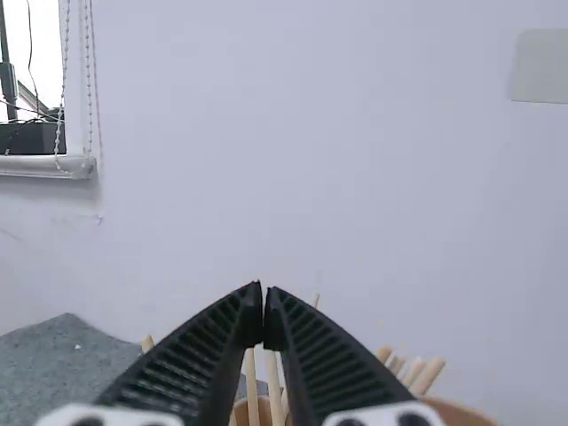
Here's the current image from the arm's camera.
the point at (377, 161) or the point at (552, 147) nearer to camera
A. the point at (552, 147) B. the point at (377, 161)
A
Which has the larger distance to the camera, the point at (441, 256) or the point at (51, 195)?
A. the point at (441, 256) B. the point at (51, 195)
B
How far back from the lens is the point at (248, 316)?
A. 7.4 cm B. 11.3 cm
B
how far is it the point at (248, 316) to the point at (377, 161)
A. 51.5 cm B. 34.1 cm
B
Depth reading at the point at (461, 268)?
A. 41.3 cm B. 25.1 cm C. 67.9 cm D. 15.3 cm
A
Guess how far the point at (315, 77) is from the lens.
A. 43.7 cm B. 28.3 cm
A
